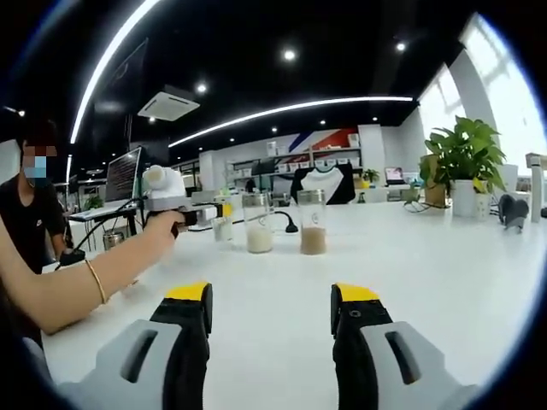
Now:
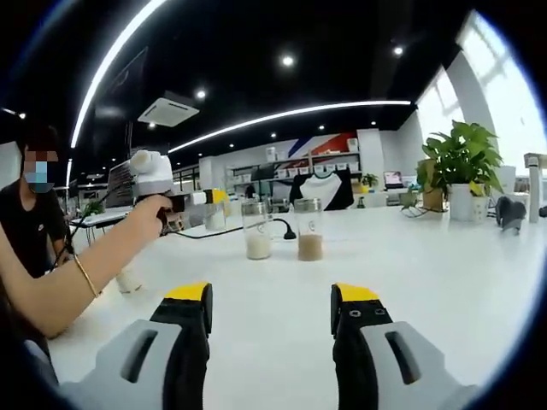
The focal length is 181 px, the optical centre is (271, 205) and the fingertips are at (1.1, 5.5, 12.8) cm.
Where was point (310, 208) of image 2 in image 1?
[314, 200]
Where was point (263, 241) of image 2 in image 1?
[264, 234]
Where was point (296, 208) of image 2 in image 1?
[298, 200]
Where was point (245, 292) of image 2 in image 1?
[246, 287]
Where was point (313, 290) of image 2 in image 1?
[314, 286]
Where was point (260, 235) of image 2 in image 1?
[261, 228]
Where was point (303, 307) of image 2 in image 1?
[306, 303]
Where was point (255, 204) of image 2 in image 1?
[256, 195]
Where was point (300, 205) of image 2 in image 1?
[303, 196]
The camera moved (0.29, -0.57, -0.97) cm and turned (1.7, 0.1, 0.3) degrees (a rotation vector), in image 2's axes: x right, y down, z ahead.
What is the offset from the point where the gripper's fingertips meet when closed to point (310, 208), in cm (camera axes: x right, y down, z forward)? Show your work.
Match in image 1: (314, 200)
Lens distortion: small
With the camera's turn undone = (314, 200) rotated by (-1.7, -0.1, -0.3) degrees = (314, 205)
Shift in x = 314 − 310 = 4 px, too small to triangulate
Estimated depth ≈ 33.6 cm
Right of the camera ≈ 7.5 cm
Down from the camera ≈ 0.7 cm
Offset = (right, down, depth) − fingertips = (7.5, 0.7, 33.6) − (1.1, 5.5, 12.8) = (6.4, -4.8, 20.8) cm
Between the fingers? no
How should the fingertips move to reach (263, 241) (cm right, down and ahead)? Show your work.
Match in image 1: (264, 234)
Lens distortion: small
With the camera's turn undone = (264, 234) rotated by (-1.7, -0.1, -0.3) degrees = (264, 240)
Shift in x = 264 − 263 = 1 px, too small to triangulate
Estimated depth ≈ 37.6 cm
Right of the camera = (x − centre x) × depth ÷ focal length = (263 − 271) × 37.6 ÷ 181 = -1.7 cm
Down from the camera = (y − centre y) × depth ÷ focal length = (241 − 205) × 37.6 ÷ 181 = 7.5 cm
Offset = (right, down, depth) − fingertips = (-1.7, 7.5, 37.6) − (1.1, 5.5, 12.8) = (-2.8, 2.0, 24.8) cm
Between the fingers? no
